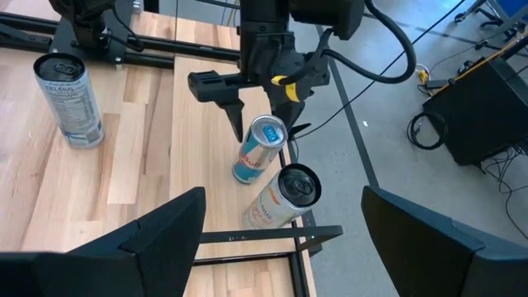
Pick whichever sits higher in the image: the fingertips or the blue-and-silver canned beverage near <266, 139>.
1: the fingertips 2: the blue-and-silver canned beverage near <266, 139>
2
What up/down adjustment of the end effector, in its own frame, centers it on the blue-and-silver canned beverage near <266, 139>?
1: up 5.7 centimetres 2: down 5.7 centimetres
2
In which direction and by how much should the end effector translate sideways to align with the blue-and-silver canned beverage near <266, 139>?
left 0.5 centimetres
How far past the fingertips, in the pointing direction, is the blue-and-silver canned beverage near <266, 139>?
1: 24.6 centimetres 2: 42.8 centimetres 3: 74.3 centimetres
1
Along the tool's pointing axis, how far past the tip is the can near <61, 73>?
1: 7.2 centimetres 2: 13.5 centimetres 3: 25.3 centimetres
3
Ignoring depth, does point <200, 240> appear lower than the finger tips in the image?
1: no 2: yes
2
